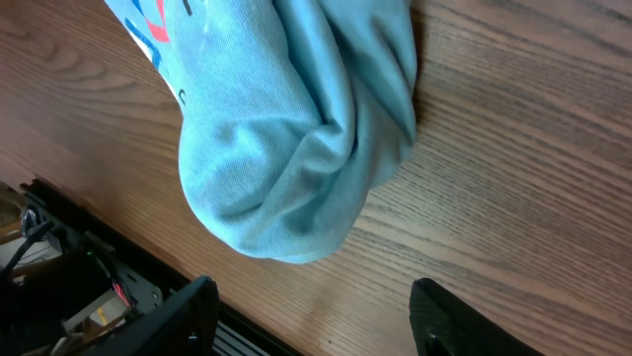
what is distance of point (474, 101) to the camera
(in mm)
About 160 mm from the camera.
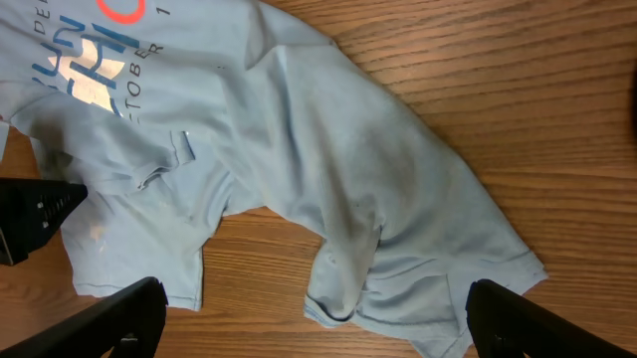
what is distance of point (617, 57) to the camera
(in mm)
About 215 mm from the camera.
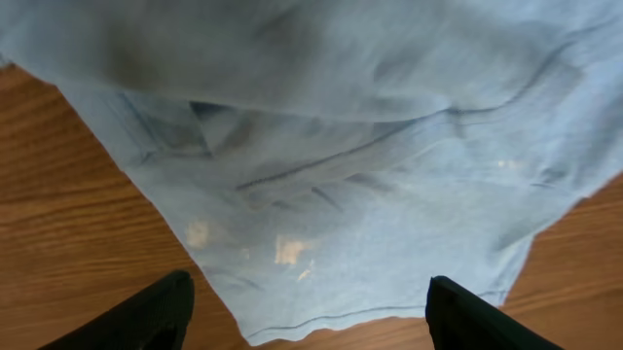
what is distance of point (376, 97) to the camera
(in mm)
About 141 mm from the camera.
